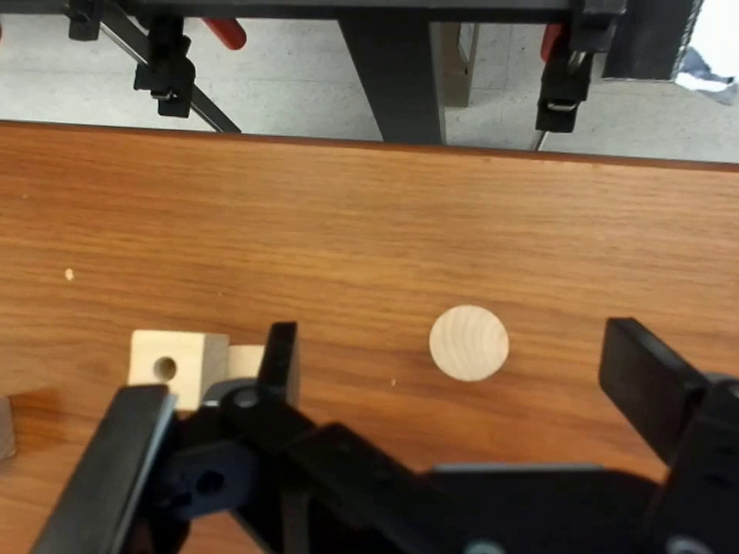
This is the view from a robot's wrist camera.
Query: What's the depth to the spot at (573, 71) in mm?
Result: 321
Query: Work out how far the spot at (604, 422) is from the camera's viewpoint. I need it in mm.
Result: 257
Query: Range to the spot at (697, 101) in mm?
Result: 980
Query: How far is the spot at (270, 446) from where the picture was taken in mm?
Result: 95
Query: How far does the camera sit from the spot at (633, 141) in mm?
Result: 992
